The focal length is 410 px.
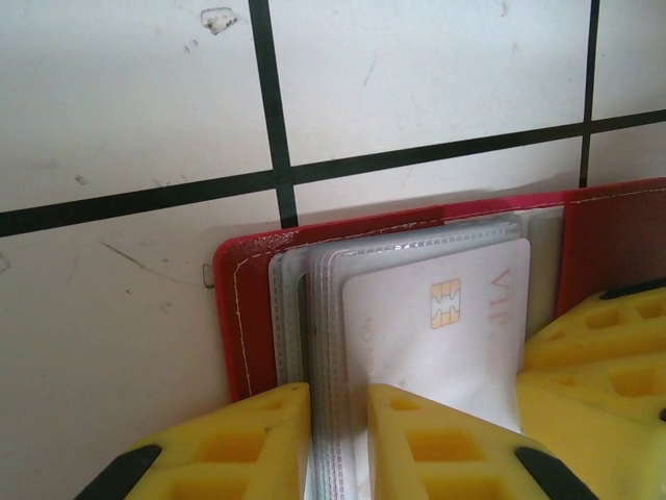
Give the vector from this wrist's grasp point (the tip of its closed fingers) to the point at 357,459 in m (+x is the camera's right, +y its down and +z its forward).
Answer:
(0.005, 0.014, 0.001)

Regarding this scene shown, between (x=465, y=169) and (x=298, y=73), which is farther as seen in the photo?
(x=465, y=169)

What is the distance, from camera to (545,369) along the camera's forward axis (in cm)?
11.2

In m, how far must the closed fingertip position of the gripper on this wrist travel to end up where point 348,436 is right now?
0.008

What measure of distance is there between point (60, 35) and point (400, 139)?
0.223ft

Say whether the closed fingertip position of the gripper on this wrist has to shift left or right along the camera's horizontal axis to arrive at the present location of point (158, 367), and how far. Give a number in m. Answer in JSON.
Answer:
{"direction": "left", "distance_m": 0.037}

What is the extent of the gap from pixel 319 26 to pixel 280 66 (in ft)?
0.039

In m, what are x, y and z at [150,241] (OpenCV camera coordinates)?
(-0.034, -0.002, 0.078)

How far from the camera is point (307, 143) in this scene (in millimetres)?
87

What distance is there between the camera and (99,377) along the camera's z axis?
7.9cm

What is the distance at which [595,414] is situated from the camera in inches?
3.51

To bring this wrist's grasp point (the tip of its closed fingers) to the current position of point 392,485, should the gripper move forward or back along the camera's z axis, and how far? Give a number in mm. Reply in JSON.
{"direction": "back", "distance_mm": 38}

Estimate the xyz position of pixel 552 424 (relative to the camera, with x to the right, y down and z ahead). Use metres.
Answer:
(0.055, 0.043, 0.102)

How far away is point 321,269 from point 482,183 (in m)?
0.056

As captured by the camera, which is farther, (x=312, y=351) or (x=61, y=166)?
(x=312, y=351)

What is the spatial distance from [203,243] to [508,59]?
90 mm

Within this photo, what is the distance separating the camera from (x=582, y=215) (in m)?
0.118

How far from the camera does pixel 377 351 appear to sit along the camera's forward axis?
0.295ft

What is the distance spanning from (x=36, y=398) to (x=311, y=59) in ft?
0.273

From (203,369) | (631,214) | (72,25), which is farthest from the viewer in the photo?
(631,214)

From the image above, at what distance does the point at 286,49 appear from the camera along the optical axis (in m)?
0.081

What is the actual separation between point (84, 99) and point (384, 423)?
7.5 cm

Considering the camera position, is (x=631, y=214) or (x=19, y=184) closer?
(x=19, y=184)

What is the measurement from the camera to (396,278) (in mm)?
88

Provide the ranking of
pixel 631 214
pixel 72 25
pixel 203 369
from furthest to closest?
pixel 631 214, pixel 203 369, pixel 72 25

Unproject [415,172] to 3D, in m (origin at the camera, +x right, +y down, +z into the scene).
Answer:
(0.021, -0.020, 0.101)

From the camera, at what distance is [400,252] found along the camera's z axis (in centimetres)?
8.8
